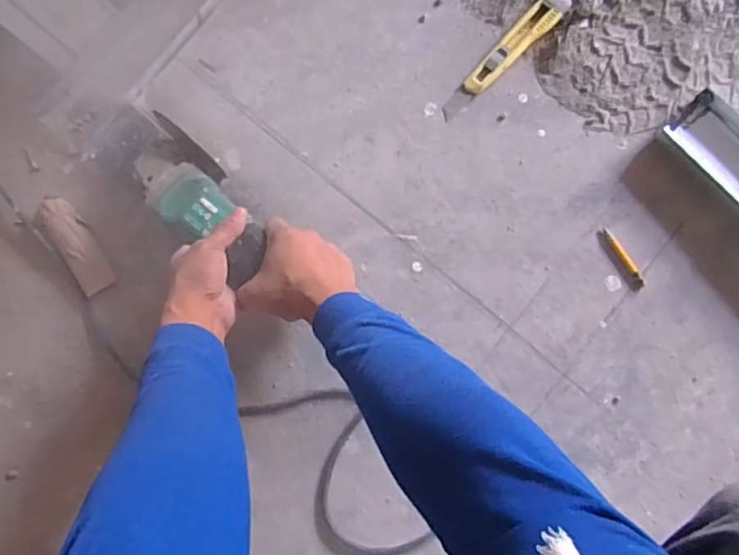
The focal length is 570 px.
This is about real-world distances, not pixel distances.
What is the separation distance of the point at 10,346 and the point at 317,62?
490 mm

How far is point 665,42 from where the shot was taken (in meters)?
0.653

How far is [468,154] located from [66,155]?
47.8cm

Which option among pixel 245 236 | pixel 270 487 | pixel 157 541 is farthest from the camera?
pixel 270 487

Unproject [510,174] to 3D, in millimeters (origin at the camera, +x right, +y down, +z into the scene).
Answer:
(167, -122, 665)

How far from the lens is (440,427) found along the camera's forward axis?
1.196 feet

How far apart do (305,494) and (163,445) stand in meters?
0.313

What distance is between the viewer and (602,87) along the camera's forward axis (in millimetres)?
656

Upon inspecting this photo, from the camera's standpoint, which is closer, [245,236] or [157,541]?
[157,541]

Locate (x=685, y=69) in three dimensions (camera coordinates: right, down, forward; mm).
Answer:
(372, -245, 650)

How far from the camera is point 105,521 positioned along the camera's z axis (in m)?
0.327

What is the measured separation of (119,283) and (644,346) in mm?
607

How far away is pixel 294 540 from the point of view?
64.3cm

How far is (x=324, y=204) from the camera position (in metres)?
0.671

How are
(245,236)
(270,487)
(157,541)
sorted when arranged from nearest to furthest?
1. (157,541)
2. (245,236)
3. (270,487)

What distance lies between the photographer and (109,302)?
67.3 centimetres

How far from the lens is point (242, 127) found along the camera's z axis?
68.1 centimetres

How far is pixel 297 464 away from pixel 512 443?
1.227 ft

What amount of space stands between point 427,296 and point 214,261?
0.243 meters

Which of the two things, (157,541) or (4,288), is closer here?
(157,541)

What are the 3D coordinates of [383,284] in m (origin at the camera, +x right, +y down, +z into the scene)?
(0.017, 0.007, 0.662)

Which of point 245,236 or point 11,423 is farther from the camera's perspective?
point 11,423

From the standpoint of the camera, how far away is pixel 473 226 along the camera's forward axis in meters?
0.656
